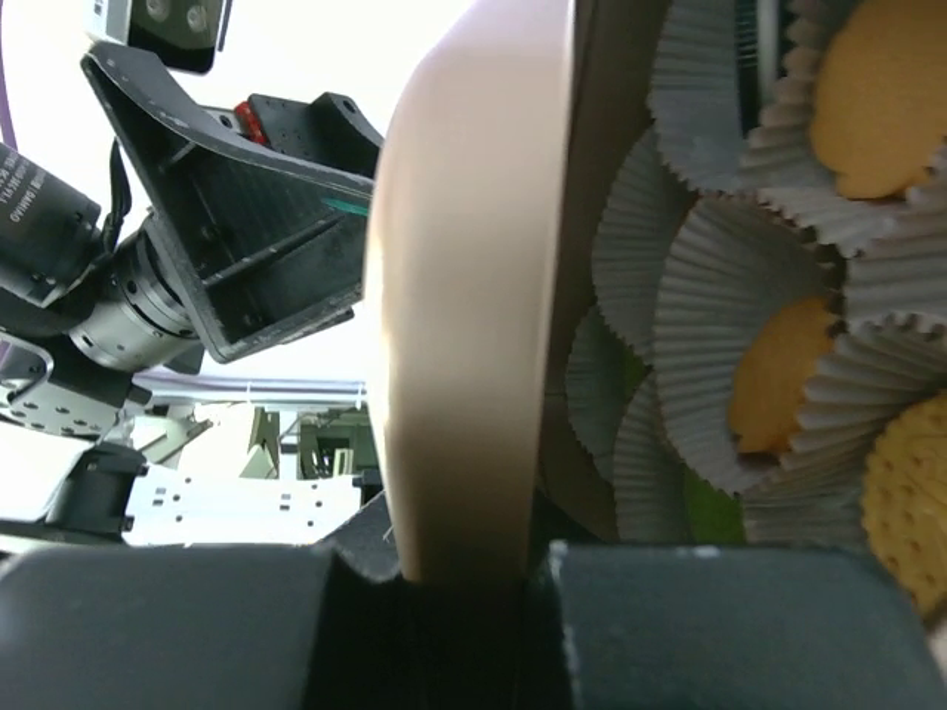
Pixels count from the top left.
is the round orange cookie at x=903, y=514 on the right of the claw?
Yep.
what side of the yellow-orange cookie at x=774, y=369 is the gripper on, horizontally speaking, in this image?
Left.
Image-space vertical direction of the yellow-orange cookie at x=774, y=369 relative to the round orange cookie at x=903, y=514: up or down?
Up.
